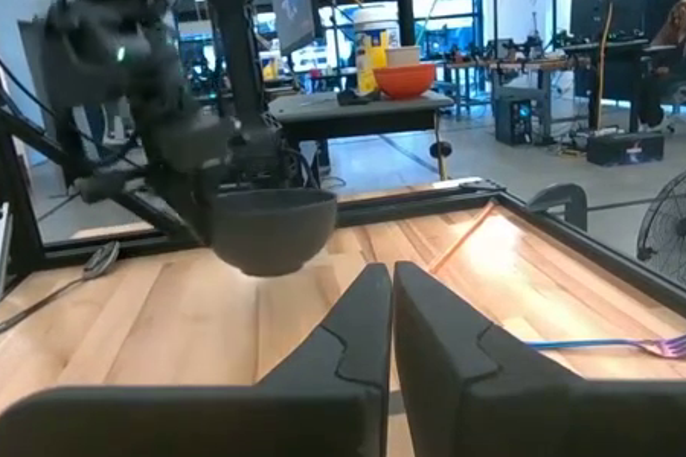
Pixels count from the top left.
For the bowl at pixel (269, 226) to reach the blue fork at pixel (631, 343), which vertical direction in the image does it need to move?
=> Down
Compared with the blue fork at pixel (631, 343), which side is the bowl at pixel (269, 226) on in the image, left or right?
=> Left
